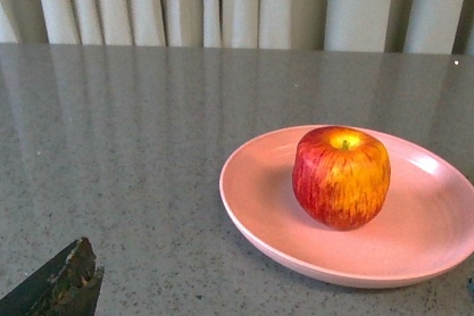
Looking at the gripper, is the apple seen at (341, 173) off to its left or its right?
Options: left | right
right
Distance, please: fingertips to the plate seen at (430, 226).
Options: 49.7 inches | 107.9 inches | 10.5 inches | 22.9 inches
10.5 inches
Estimate the camera's range to the apple seen at (341, 173).
Options: 11.7 inches | 18.4 inches
11.7 inches
